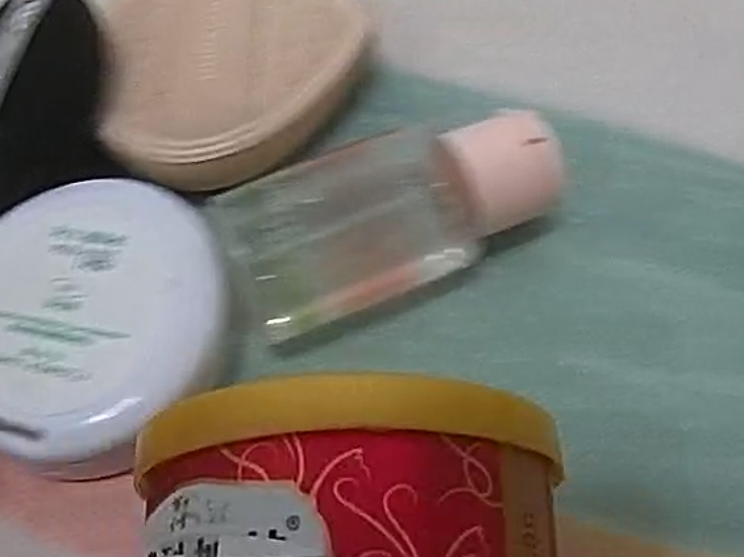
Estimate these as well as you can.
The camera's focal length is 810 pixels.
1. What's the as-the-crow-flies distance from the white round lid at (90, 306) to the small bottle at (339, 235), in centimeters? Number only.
4.6
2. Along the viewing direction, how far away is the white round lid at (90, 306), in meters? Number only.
0.133
